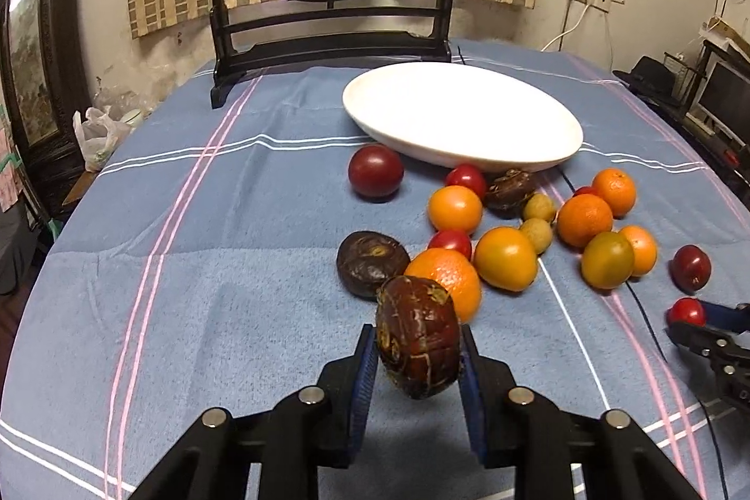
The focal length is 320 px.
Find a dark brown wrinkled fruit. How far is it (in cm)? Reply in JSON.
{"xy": [418, 330], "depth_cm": 10.3}
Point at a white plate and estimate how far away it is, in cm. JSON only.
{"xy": [441, 114], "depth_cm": 34.5}
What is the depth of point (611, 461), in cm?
5.1
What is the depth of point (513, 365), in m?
0.167
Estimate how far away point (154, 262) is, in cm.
18.7
